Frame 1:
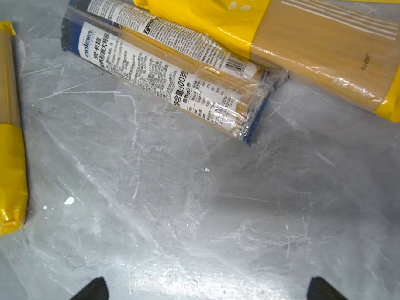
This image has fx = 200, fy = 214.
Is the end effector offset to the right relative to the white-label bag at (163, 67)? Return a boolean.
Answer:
true
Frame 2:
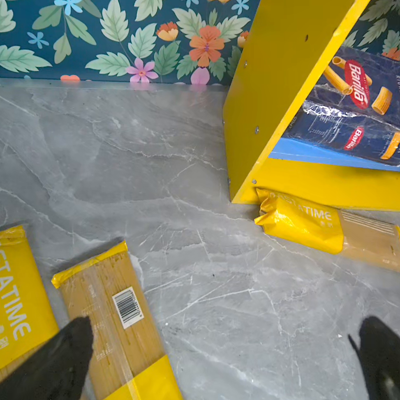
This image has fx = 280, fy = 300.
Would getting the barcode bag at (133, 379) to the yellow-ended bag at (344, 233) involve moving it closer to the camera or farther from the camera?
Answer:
farther
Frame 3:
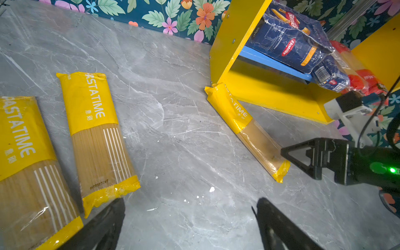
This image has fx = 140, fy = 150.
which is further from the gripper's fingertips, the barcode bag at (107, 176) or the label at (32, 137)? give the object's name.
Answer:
label
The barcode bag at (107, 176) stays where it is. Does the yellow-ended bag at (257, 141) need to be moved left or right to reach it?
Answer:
left
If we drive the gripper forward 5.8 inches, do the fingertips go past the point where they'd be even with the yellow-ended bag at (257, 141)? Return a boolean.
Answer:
false
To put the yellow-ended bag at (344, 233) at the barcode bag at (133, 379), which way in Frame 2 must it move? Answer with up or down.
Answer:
down
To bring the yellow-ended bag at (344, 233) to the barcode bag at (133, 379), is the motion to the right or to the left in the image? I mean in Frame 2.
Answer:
left
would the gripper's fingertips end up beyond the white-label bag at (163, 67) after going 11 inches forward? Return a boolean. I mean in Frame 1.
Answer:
true
